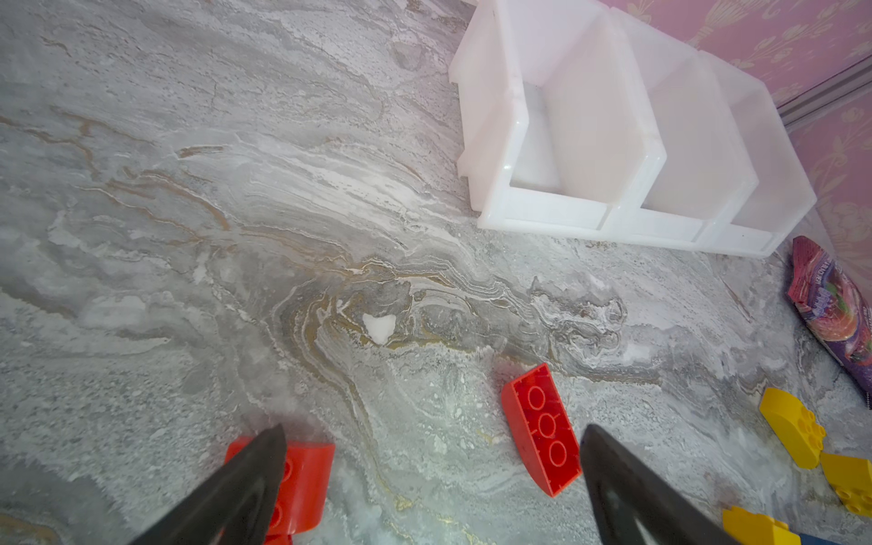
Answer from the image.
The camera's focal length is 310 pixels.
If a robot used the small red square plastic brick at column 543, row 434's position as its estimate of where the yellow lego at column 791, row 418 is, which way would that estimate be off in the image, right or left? Left.
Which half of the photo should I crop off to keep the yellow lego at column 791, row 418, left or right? Left.
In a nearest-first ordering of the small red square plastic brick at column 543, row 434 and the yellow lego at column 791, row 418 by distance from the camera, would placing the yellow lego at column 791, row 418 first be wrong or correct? Wrong.
